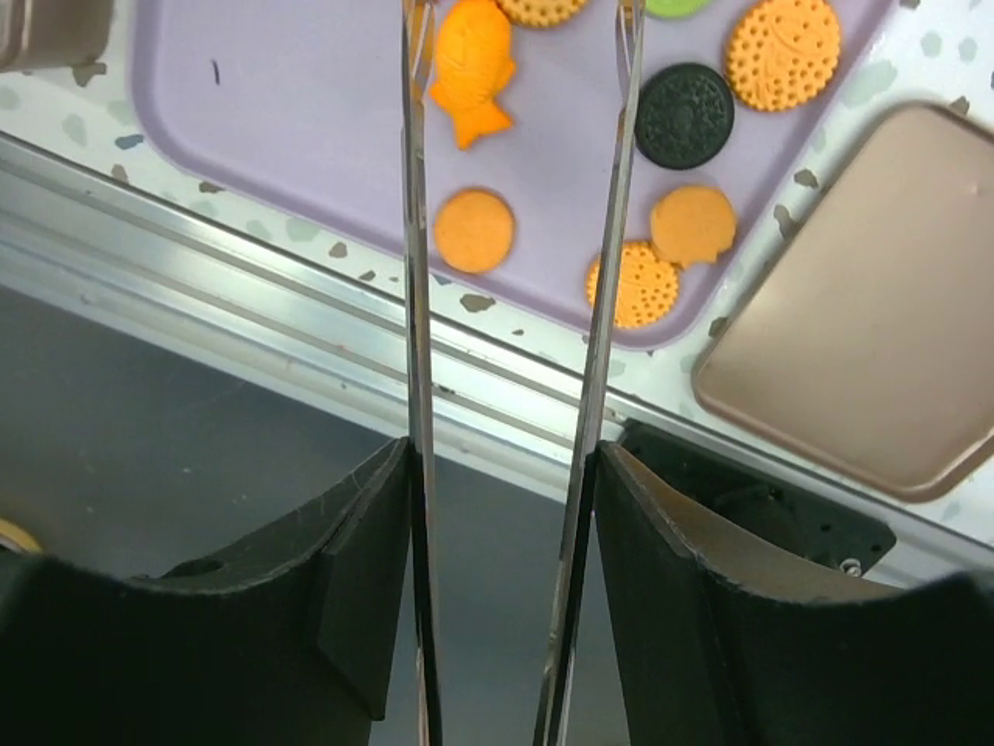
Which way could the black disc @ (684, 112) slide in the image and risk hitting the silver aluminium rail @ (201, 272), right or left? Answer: Left
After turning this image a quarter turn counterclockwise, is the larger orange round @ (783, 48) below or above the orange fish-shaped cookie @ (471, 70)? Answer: Above
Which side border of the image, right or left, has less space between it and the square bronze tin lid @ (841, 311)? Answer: Right
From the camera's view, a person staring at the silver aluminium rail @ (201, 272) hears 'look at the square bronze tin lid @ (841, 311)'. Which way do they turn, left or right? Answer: Right
